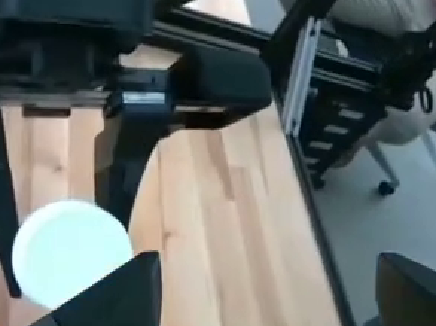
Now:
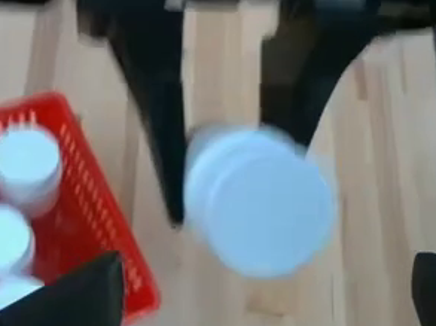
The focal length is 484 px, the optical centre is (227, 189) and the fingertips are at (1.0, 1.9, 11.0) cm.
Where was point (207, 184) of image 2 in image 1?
[23, 242]
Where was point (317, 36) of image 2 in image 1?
[121, 125]
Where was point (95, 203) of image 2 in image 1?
out of view
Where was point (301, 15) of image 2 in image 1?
[113, 114]
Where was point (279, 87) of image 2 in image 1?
[101, 171]
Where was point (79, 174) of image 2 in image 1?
out of view
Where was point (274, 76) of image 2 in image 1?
[100, 164]
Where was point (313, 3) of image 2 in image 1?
[120, 104]
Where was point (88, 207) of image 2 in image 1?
out of view
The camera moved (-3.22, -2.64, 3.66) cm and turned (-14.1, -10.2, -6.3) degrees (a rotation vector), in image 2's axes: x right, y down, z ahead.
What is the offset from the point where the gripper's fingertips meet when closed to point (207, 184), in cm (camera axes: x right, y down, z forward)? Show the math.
In image 1: (23, 242)
Lens distortion: small
With the camera's turn undone = (23, 242) rotated by (14.1, 10.2, 6.3) degrees = (119, 105)
Disparity in x = 119 − 207 = -88 px
Pixels from centre = 119 − 227 = -108 px
Depth = (focal length × move right − pixels from centre × move ahead) ÷ disparity = (484 × (-3.22) − (-108) × 3.66) ÷ (-88) = (-1558.48 − (-395.28)) ÷ (-88) = -1163.2 ÷ (-88) = 13.2 cm
Right of the camera = (x − centre x) × depth ÷ focal length = (207 − 227) × 13.2 ÷ 484 = -0.5 cm
Down from the camera = (y − centre y) × depth ÷ focal length = (184 − 189) × 13.2 ÷ 484 = -0.1 cm
Offset = (right, down, depth) − fingertips = (-0.5, -0.1, 13.2) − (1.0, 1.9, 11.0) = (-1.5, -2.0, 2.2) cm
Between the fingers? no
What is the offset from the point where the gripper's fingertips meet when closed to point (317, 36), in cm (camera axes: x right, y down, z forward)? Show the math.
In image 1: (121, 125)
Lens distortion: small
With the camera's turn undone = (121, 125) rotated by (14.1, 10.2, 6.3) degrees = (220, -7)
Disparity in x = 220 − 317 = -97 px
Pixels from centre = 220 − 227 = -7 px
Depth = (focal length × move right − pixels from centre × move ahead) ÷ disparity = (484 × (-3.22) − (-7) × 3.66) ÷ (-97) = (-1558.48 − (-25.62)) ÷ (-97) = -1532.86 ÷ (-97) = 15.8 cm
Right of the camera = (x − centre x) × depth ÷ focal length = (317 − 227) × 15.8 ÷ 484 = 2.9 cm
Down from the camera = (y − centre y) × depth ÷ focal length = (36 − 189) × 15.8 ÷ 484 = -5.0 cm
Offset = (right, down, depth) − fingertips = (2.9, -5.0, 15.8) − (1.0, 1.9, 11.0) = (1.9, -6.9, 4.8) cm
Between the fingers? no
